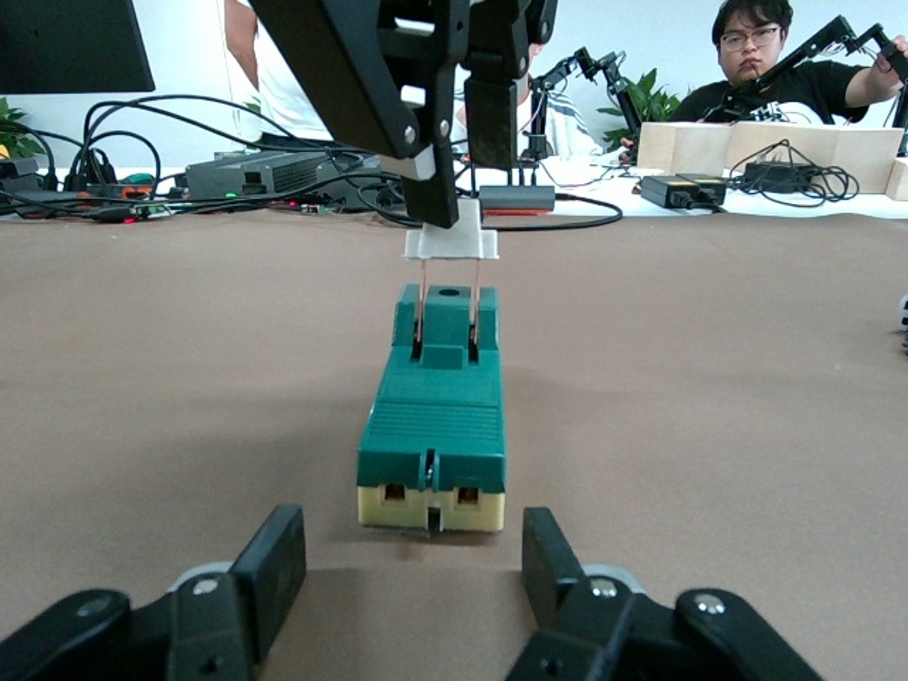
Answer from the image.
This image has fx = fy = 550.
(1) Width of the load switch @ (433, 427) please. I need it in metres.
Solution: 0.042
